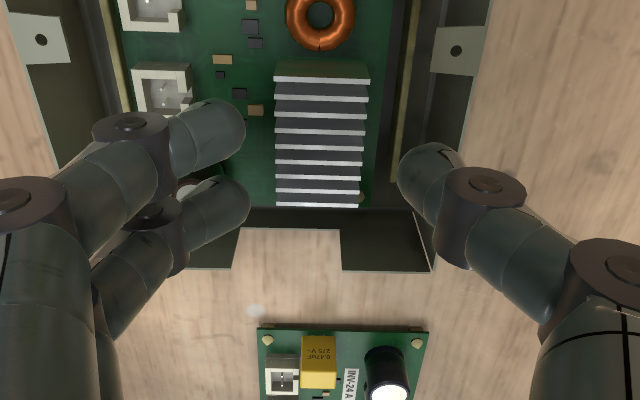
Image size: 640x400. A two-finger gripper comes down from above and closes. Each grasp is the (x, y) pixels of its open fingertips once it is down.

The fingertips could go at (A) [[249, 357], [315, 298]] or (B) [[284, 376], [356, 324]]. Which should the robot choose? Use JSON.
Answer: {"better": "B", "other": "misses"}

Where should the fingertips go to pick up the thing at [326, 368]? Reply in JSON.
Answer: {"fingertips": [[281, 351], [354, 352]]}

